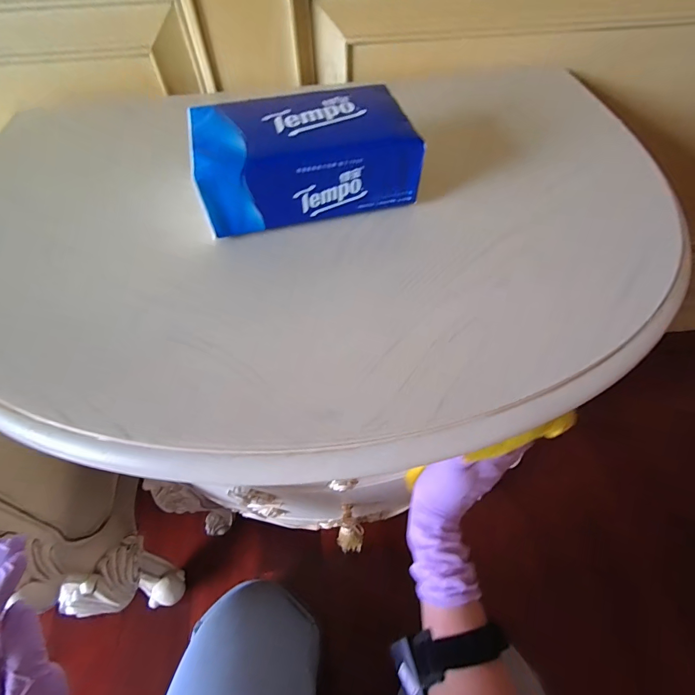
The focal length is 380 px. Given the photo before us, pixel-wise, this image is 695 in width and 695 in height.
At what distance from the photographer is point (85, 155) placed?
370 mm

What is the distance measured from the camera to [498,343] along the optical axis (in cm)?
24.0

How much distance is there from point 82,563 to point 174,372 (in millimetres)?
444

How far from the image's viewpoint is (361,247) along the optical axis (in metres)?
0.29

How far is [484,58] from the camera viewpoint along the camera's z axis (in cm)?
46.0

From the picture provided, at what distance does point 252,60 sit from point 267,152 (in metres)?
0.28

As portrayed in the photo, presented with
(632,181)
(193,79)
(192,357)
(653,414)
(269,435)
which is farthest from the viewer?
(653,414)

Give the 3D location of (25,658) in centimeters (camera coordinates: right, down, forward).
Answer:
(-20.5, 19.7, 24.2)

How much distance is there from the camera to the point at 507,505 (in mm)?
794

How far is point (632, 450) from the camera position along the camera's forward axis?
111.5 cm

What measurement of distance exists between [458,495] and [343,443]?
0.19m

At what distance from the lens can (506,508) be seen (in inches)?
31.25

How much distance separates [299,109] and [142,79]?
26.7 centimetres

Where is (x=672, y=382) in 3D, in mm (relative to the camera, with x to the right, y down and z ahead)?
(929, 100, 1088)

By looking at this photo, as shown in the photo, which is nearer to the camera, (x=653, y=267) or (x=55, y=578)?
(x=653, y=267)

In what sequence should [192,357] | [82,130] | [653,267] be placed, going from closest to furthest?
[192,357] < [653,267] < [82,130]

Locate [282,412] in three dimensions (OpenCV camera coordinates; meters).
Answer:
(-0.037, 0.037, 0.216)

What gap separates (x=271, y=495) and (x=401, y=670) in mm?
200

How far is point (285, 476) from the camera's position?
203mm

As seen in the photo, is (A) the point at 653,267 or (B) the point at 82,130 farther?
(B) the point at 82,130

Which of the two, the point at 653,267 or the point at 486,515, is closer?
the point at 653,267

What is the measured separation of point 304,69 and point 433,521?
1.688 feet

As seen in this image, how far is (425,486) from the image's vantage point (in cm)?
36.2
